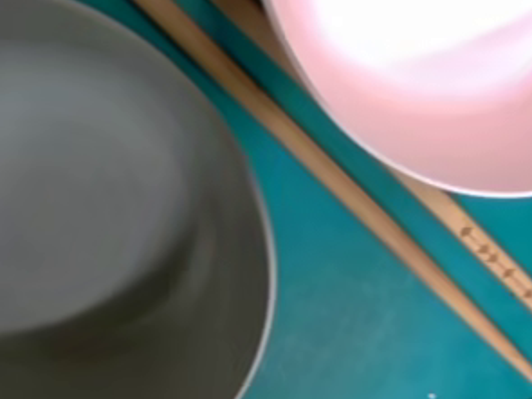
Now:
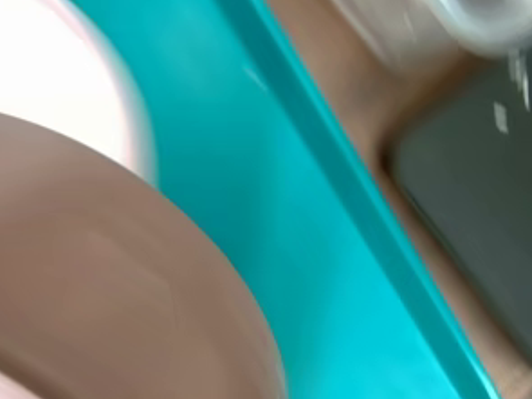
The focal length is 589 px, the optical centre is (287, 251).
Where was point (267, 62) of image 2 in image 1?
out of view
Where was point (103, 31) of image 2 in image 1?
out of view
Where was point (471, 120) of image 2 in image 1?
out of view
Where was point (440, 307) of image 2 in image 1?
out of view
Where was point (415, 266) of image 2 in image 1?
out of view
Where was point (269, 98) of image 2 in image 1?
out of view
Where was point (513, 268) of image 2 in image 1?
out of view
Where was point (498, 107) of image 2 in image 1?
out of view
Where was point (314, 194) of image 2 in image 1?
out of view
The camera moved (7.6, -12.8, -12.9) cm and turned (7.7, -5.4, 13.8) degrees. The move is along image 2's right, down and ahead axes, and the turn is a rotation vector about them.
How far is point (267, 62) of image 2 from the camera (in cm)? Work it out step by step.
Match in image 1: out of view, so can't triangulate
Estimated depth ≈ 26.2 cm
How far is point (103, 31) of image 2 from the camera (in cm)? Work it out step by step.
Match in image 1: out of view, so can't triangulate
Estimated depth ≈ 25.5 cm
